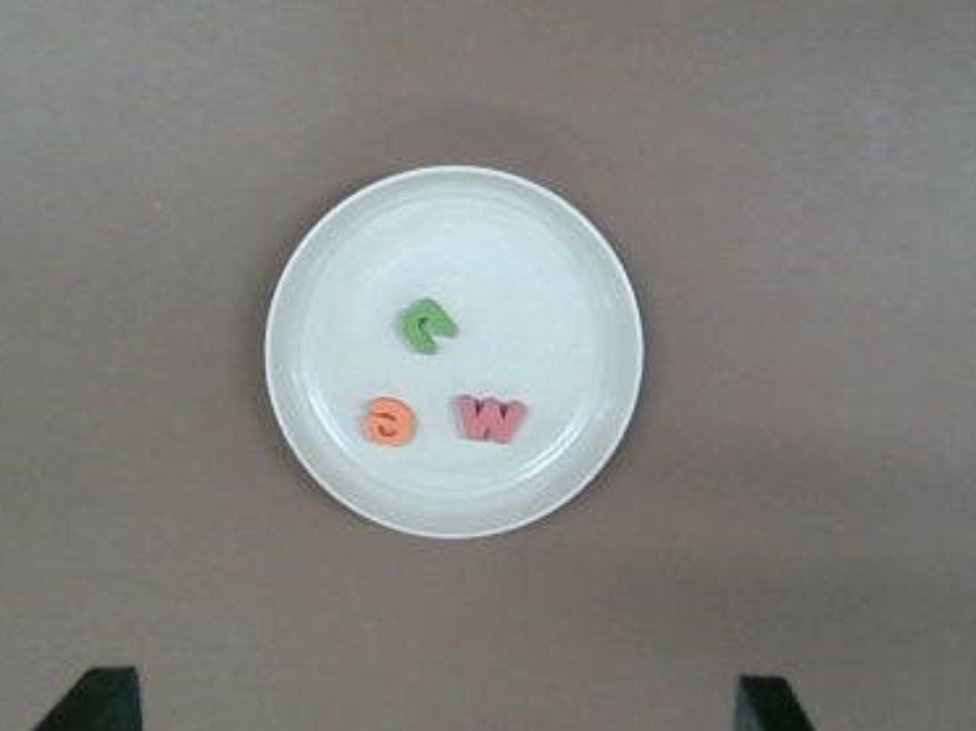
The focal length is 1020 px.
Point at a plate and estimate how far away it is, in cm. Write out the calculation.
Position in the image: (451, 351)
Edge pixels: (267, 352), (643, 352)
Apparent size = 643 - 267 = 376 px
Physical size ~ 19.8 cm
Distance from the camera = focal length * physical size / apparent size = 1020 * 19.8 / 376 = 53.7 cm
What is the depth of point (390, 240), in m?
0.541
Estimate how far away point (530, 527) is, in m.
0.575
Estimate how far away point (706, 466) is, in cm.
57.8
